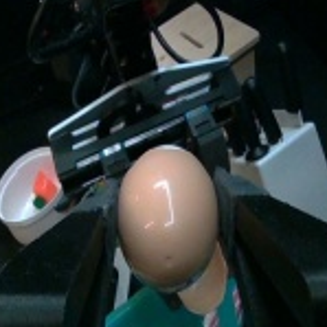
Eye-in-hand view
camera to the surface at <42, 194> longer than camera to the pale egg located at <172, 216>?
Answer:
yep
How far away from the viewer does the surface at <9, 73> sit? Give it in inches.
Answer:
34.1 in
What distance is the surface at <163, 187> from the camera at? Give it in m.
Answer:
0.121 m
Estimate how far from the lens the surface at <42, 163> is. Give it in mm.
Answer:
551 mm
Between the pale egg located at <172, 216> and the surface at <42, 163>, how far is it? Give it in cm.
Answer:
47.8 cm
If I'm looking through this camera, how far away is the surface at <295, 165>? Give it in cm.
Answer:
34.0 cm
